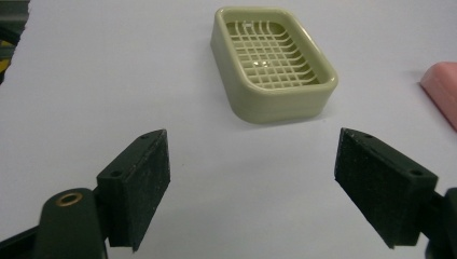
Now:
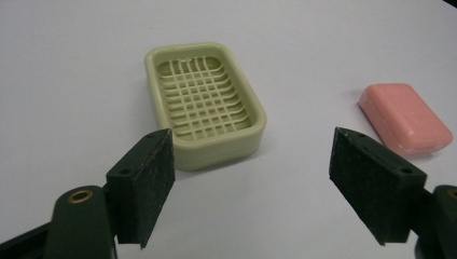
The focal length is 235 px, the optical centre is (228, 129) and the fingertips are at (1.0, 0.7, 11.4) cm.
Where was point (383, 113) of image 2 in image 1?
[452, 90]
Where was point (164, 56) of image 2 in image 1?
[232, 16]
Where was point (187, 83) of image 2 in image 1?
[252, 44]
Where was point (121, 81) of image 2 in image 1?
[186, 38]
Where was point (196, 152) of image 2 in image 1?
[266, 101]
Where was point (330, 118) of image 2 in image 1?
[389, 94]
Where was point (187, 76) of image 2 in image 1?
[251, 37]
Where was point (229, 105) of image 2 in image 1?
[295, 66]
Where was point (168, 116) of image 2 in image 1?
[242, 66]
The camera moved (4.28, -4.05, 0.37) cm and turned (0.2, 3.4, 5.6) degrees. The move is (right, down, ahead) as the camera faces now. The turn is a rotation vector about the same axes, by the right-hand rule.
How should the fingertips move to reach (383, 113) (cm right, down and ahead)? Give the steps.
Match in image 1: (452, 90)
Lens distortion: small
With the camera's turn undone = (452, 90) rotated by (-0.2, -3.4, -5.6) degrees = (422, 73)
Shift in y = 73 - 113 = -40 px
Pixels from centre = 73 - 129 = -56 px
Depth = (focal length * move down - pixels from centre * move ahead) / shift = (235 * (-4.05) - (-56) * 0.37) / (-40) = (-951.75 - (-20.72)) / (-40) = -931.03 / (-40) = 23.3 cm
Right of the camera = (x - centre x) * depth / focal length = (383 - 228) * 23.3 / 235 = 15.4 cm
Down from the camera = (y - centre y) * depth / focal length = (113 - 129) * 23.3 / 235 = -1.6 cm
From the fingertips = (right, down, depth) - fingertips = (15.4, -1.6, 23.3) - (1.0, 0.7, 11.4) = (14.4, -2.3, 11.9) cm
Between the fingers? no
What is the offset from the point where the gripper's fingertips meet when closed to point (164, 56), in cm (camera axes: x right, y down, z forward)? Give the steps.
Match in image 1: (232, 16)
Lens distortion: small
With the camera's turn undone = (232, 16) rotated by (-0.2, -3.4, -5.6) degrees = (207, 18)
Shift in x = 207 - 164 = 43 px
Pixels from centre = 207 - 228 = -21 px
Depth = (focal length * move right - pixels from centre * move ahead) / shift = (235 * 4.28 - (-21) * 0.37) / 43 = (1005.8 - (-7.77)) / 43 = 1013.57 / 43 = 23.6 cm
Right of the camera = (x - centre x) * depth / focal length = (164 - 228) * 23.6 / 235 = -6.4 cm
Down from the camera = (y - centre y) * depth / focal length = (56 - 129) * 23.6 / 235 = -7.3 cm
From the fingertips = (right, down, depth) - fingertips = (-6.4, -7.3, 23.6) - (1.0, 0.7, 11.4) = (-7.4, -8.0, 12.2) cm
Between the fingers? no
